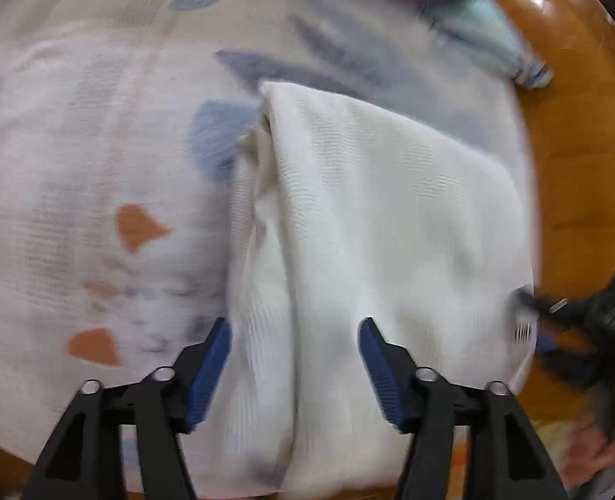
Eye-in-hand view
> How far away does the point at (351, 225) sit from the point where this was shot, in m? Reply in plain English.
The camera sees the point at (351, 225) at a depth of 0.133 meters.
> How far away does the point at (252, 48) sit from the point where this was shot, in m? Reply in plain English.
The camera sees the point at (252, 48) at a depth of 0.165 meters.
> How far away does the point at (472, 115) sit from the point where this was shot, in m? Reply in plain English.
The camera sees the point at (472, 115) at a depth of 0.288 meters.
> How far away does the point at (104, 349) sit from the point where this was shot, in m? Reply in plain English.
The camera sees the point at (104, 349) at a depth of 0.121 meters.
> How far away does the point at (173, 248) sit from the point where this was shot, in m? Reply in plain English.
The camera sees the point at (173, 248) at a depth of 0.142 meters.
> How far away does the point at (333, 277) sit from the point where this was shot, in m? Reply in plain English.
The camera sees the point at (333, 277) at a depth of 0.121 meters.
